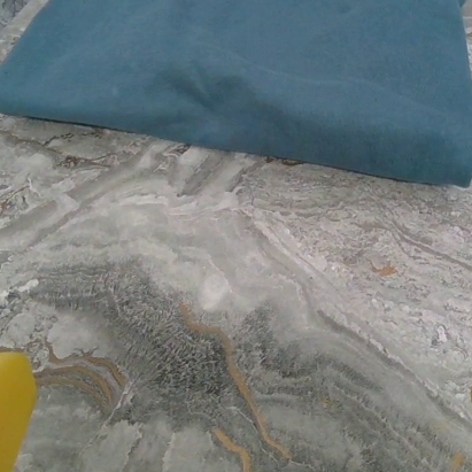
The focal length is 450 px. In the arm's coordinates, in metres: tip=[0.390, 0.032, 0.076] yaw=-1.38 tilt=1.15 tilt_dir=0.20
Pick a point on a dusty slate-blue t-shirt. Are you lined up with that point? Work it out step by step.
Dusty slate-blue t-shirt: pixel (309, 48)
Where the gripper would land if lowered straight down: (254, 447)
Error right in the picture ~ 0.027 m
Error up in the picture ~ 0.158 m
Picture right, in the arm's axes = (cos(yaw), sin(yaw)) = (cos(-1.38), sin(-1.38)) = (0.190, -0.982)
Picture up, in the arm's axes = (-sin(yaw), cos(yaw)) = (0.982, 0.190)
Move = error right * picture right + error up * picture up = 0.027 * (0.190, -0.982) + 0.158 * (0.982, 0.190) = (0.160, 0.004) m
Target = tip + move = (0.390, 0.032) + (0.160, 0.004) = (0.550, 0.036) m
Length of the move = sqrt(0.160**2 + 0.004**2) = 0.160 m
Lined up (within 0.02 m)? 0.160 >= 0.02, so no
